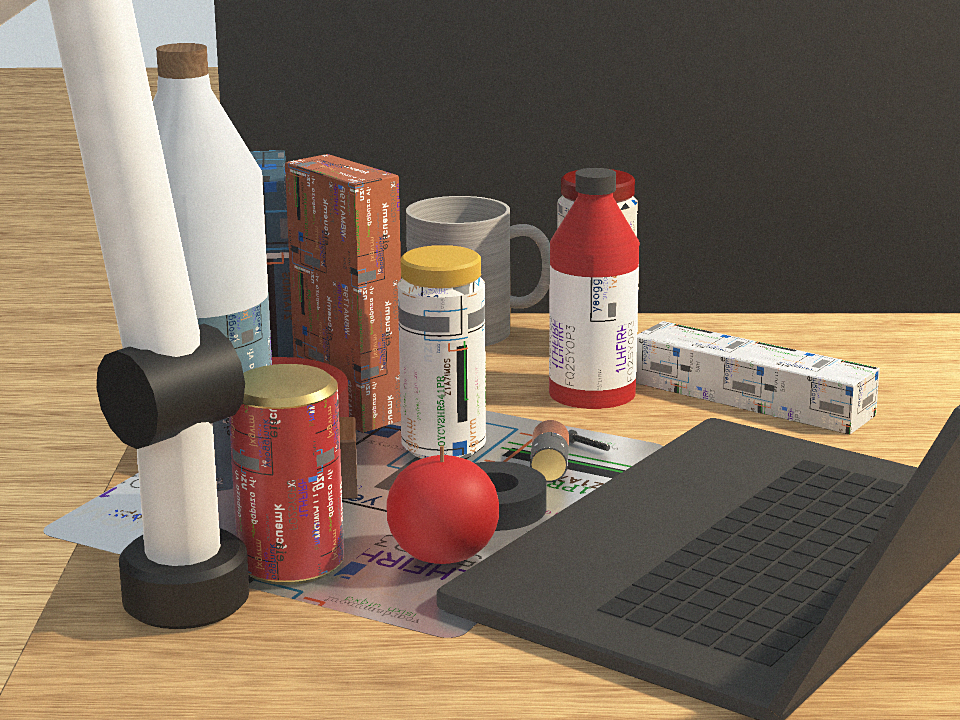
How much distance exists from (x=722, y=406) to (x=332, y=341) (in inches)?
11.79

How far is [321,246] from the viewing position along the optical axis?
1301 mm

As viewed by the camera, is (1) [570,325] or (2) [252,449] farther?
(1) [570,325]

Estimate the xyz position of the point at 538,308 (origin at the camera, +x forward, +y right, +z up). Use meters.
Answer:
(1.841, 0.060, 0.053)

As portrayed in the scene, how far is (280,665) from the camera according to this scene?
3.291ft

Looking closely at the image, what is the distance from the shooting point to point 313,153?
1.79 meters

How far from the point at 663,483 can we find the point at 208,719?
0.38 m

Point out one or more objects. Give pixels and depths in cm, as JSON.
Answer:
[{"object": "bottle", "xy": [593, 299], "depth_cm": 132.9}]

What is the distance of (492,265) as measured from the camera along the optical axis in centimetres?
147.2

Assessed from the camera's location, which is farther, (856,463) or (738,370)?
(738,370)

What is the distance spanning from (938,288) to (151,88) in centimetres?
400.6

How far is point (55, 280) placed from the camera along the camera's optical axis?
367.9 centimetres

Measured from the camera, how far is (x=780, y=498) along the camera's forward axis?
117.5 cm

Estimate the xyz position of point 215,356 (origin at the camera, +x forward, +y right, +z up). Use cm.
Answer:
(101.7, -15.0, 0.2)

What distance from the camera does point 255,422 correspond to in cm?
105.5

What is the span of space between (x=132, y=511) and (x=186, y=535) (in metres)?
0.17

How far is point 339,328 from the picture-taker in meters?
1.31

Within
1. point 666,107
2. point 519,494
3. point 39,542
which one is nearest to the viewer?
point 519,494
